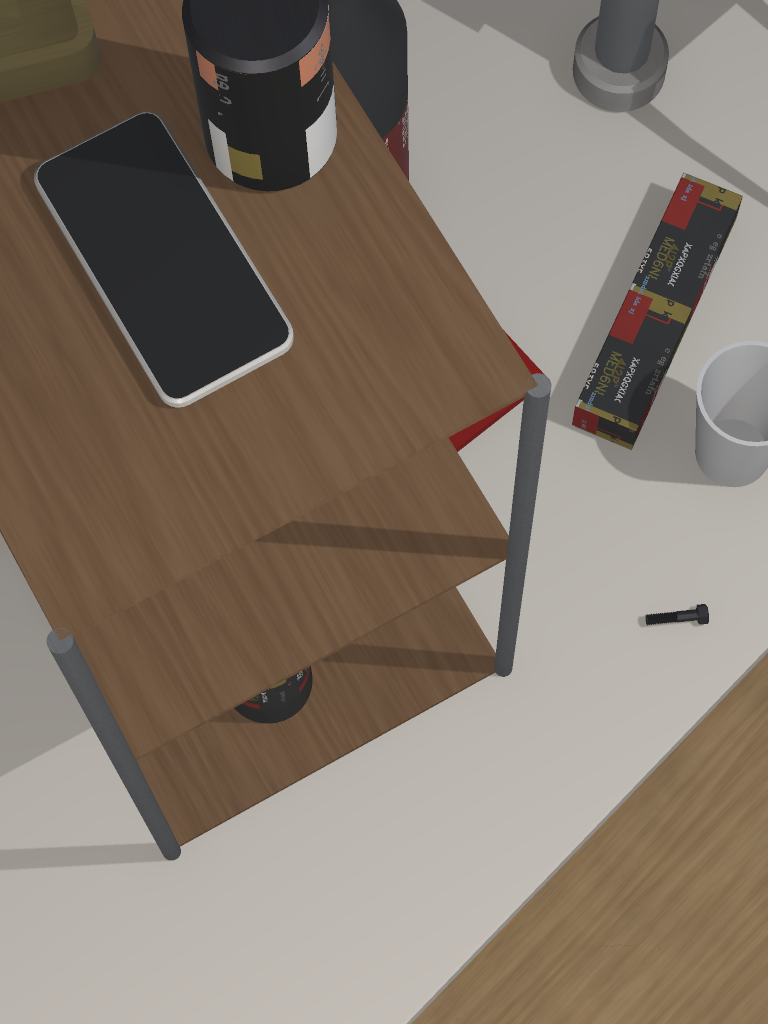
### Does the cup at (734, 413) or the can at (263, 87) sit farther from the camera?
cup

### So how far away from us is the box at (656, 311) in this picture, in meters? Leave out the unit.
1.63

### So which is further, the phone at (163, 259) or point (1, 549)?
point (1, 549)

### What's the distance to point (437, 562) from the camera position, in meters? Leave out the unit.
1.34

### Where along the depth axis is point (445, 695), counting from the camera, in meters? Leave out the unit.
1.58

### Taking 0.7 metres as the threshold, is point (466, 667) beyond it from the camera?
Yes

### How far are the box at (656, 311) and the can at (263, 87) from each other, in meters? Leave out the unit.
0.64

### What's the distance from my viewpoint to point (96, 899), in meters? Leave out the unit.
1.54

